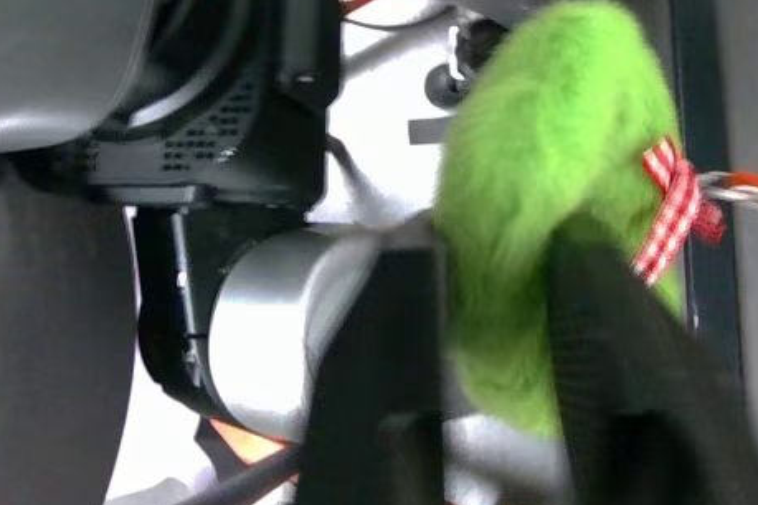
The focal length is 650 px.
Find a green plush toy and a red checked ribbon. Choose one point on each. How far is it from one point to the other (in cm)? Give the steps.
Green plush toy: at (560, 117), depth ≈ 9.2 cm
Red checked ribbon: at (686, 213), depth ≈ 10.8 cm
Offset across the image ≈ 2.9 cm
Depth offset = 10.8 − 9.2 = 1.6 cm
Straight-line distance = √(offset across the image² + depth offset²) = √(2.9² + 1.6²) = 3.3 cm
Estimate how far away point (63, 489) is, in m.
0.160
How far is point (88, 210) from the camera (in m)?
0.176
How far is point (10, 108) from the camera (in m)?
0.111
